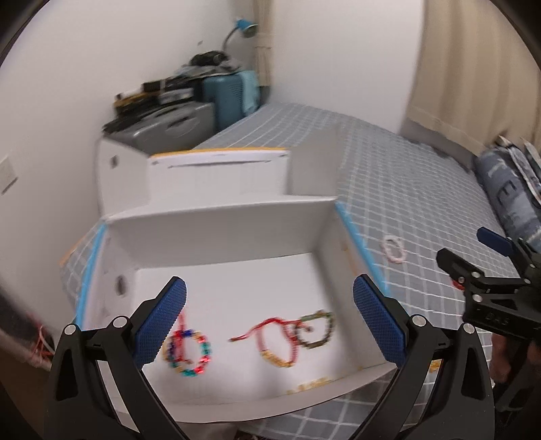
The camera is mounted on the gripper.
**How far off is point (253, 235) from whoever took this picture in inches? Return JSON.**
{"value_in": 12.0}

**What's the distance from my viewpoint to point (234, 357) in inches? Return JSON.**
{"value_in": 9.1}

**If I'm looking through this camera, how far away is point (142, 161) in inches? Return JSON.**
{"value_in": 14.9}

**What distance is point (119, 182) from the camera at in inches? Return JSON.**
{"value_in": 10.8}

**dist point (257, 159) to point (119, 182) in inches? Return JSON.**
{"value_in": 12.3}

